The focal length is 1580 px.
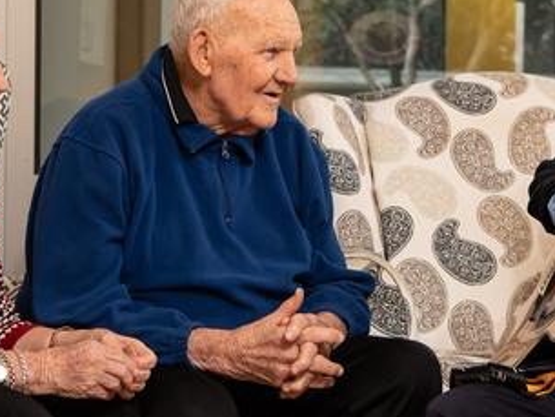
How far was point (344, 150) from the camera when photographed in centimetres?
344

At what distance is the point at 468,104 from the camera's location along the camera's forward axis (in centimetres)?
358

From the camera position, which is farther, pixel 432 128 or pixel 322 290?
pixel 432 128

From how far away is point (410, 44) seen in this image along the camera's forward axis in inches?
178

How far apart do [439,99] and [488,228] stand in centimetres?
33

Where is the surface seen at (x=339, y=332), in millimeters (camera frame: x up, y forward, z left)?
(-210, 2688, -105)

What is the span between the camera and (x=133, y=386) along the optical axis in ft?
7.96

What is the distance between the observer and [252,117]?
2.79 m

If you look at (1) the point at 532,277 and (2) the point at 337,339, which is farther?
(1) the point at 532,277

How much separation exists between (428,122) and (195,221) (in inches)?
38.3

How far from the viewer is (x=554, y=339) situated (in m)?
2.69

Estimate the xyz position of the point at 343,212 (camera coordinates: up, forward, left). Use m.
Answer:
(-0.01, 3.38, -0.14)

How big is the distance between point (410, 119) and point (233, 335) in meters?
1.12

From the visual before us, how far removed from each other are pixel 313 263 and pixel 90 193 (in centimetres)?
47

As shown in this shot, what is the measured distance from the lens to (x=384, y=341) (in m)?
2.78

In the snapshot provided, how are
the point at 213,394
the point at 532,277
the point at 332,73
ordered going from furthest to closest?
the point at 332,73 > the point at 532,277 > the point at 213,394

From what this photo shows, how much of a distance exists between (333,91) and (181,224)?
1.90 metres

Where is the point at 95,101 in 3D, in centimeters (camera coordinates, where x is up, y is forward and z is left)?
(19, 279, 32)

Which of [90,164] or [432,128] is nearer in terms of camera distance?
[90,164]

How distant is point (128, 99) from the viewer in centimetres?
278

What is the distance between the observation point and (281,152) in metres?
2.94

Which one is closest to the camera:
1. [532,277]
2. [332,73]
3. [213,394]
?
[213,394]

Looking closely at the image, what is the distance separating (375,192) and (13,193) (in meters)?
1.08
